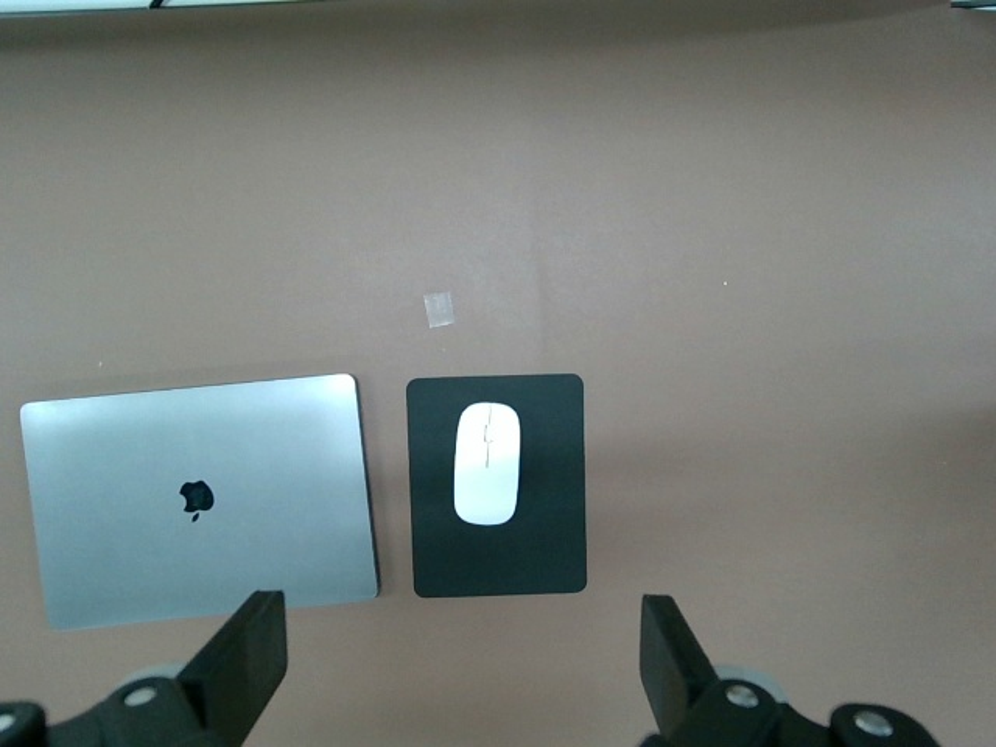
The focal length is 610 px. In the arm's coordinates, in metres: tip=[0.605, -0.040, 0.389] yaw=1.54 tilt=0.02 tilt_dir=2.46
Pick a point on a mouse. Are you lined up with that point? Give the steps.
Mouse: at (489, 436)
Spot straight below the gripper: (488, 417)
Offset right in the image ≈ 0.002 m
Offset up in the image ≈ -0.017 m
Image right, in the arm's axes = (cos(yaw), sin(yaw)) = (cos(1.54), sin(1.54)) = (0.031, 1.000)
Image up, in the arm's axes = (-sin(yaw), cos(yaw)) = (-1.000, 0.031)
Move = offset right · image right + offset up · image up = 0.002 · (0.031, 1.000) + (-0.017) · (-1.000, 0.031) = (0.017, 0.001) m
Target = tip + move = (0.605, -0.040) + (0.017, 0.001) = (0.622, -0.039) m
Length of the move = √(0.017² + 0.001²) = 0.017 m
Lined up (within 0.02 m)? 0.017 < 0.02, so yes
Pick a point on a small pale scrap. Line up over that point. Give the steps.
Small pale scrap: at (438, 302)
Spot straight below the gripper: (488, 417)
Offset right in the image ≈ -0.043 m
Offset up in the image ≈ 0.105 m
Image right, in the arm's axes = (cos(yaw), sin(yaw)) = (cos(1.54), sin(1.54)) = (0.031, 1.000)
Image up, in the arm's axes = (-sin(yaw), cos(yaw)) = (-1.000, 0.031)
Move = offset right · image right + offset up · image up = -0.043 · (0.031, 1.000) + 0.105 · (-1.000, 0.031) = (-0.106, -0.040) m
Target = tip + move = (0.605, -0.040) + (-0.106, -0.040) = (0.499, -0.080) m
Length of the move = √((-0.106)² + (-0.040)²) = 0.113 m
Lined up before the move (within 0.02 m)? 0.113 ≥ 0.02, so no
